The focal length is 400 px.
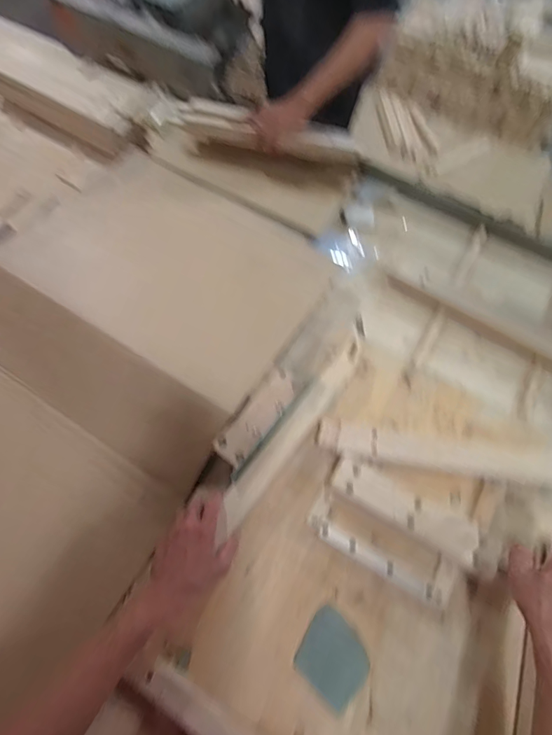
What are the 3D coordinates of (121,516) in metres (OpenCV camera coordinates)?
(-0.243, 0.234, 0.625)

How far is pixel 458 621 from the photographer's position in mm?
562

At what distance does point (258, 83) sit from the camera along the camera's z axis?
1.141 m

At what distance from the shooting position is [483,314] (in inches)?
31.63

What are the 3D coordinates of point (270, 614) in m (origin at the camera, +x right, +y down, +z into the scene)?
(-0.007, 0.350, 0.563)

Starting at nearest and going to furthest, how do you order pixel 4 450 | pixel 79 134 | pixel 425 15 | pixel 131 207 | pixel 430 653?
pixel 430 653 < pixel 4 450 < pixel 131 207 < pixel 79 134 < pixel 425 15

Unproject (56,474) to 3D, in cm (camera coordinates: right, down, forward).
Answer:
(-35.9, 17.5, 65.1)

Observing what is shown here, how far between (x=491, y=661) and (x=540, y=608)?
0.623 feet

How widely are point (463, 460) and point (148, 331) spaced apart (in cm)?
62.5

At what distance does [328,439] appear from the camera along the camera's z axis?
63.7cm

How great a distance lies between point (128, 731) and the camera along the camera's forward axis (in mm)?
501

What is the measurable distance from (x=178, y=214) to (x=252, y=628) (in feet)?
2.480

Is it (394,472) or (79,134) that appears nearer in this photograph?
(394,472)

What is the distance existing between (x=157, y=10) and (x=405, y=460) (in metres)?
1.218

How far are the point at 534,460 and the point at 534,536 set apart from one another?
0.411 ft

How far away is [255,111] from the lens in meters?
0.857

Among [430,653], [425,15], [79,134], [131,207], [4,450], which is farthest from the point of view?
[425,15]

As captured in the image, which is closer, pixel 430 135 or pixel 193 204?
pixel 193 204

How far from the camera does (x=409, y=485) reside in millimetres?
645

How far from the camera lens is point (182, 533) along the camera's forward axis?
533mm

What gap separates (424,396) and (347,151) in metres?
0.550

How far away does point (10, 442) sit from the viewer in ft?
2.145

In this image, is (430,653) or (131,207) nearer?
(430,653)
